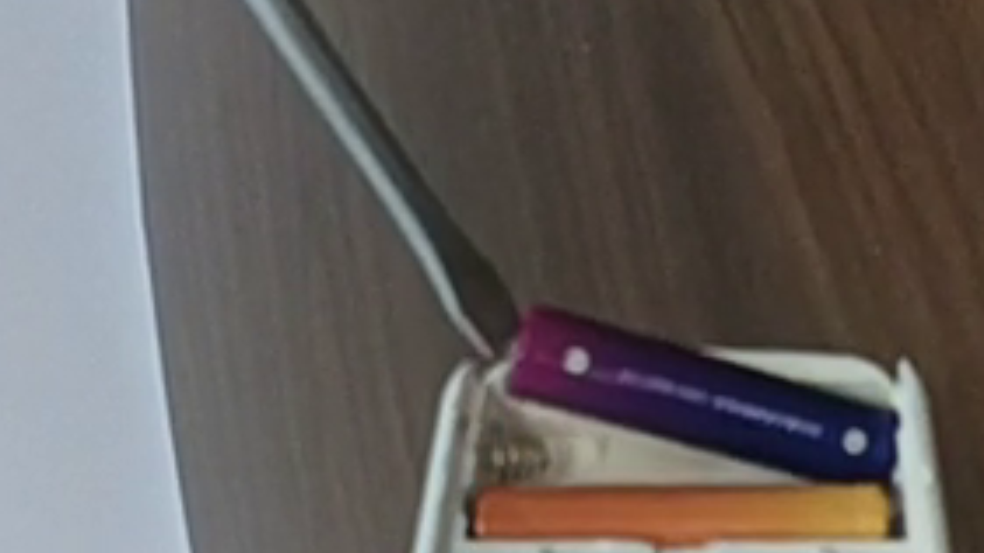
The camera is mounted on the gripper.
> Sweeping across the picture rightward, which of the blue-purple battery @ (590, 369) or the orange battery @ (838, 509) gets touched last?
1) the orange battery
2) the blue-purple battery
1
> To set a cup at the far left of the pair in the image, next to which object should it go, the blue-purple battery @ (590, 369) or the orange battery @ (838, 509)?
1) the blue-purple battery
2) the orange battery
1
